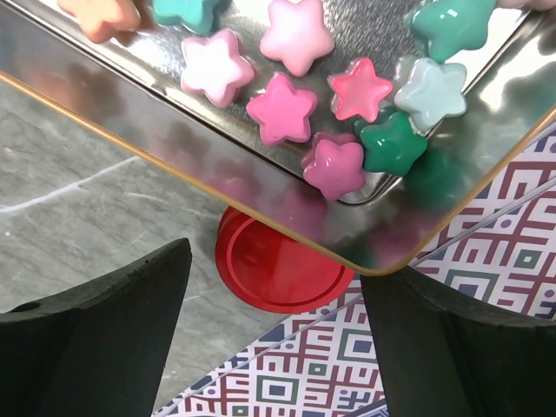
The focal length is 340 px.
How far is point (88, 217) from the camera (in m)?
0.156
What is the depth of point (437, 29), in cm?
10.7
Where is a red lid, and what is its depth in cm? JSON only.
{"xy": [274, 273], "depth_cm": 15.3}
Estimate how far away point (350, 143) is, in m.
0.125
